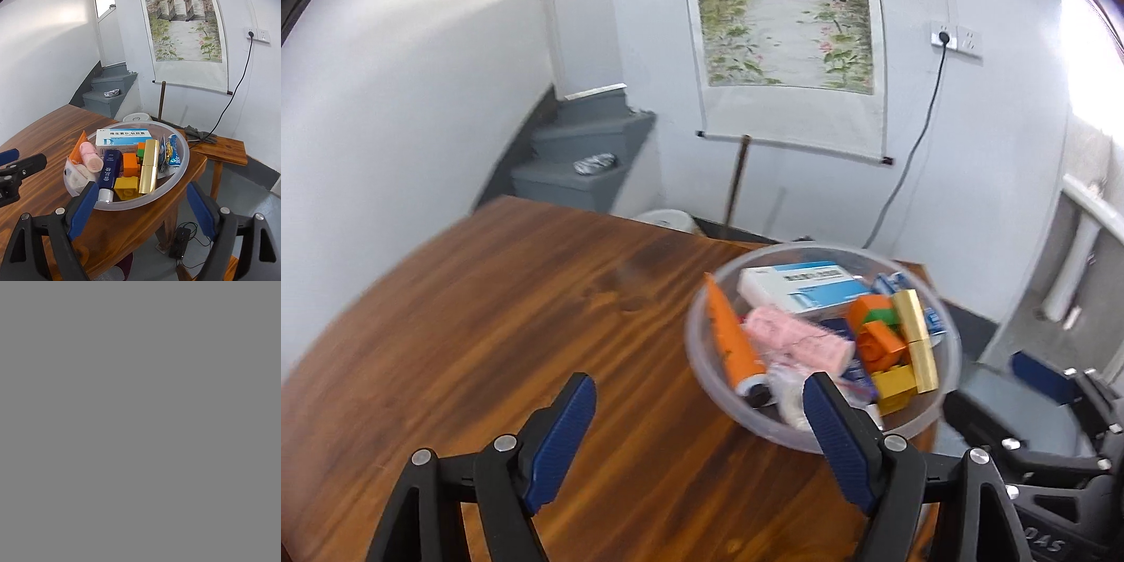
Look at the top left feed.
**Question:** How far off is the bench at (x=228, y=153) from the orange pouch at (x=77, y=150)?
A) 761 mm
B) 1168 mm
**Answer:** A)

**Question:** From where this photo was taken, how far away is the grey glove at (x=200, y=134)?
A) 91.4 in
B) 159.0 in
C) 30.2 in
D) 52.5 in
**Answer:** C)

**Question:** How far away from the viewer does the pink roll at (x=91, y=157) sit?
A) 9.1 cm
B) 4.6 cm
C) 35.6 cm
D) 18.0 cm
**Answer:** D)

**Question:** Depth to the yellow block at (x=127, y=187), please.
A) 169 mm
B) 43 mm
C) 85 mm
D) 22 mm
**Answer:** A)

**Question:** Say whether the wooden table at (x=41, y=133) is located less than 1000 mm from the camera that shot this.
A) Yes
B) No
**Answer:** A)

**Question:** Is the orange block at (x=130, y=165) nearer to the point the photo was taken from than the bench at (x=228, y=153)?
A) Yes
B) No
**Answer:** A)

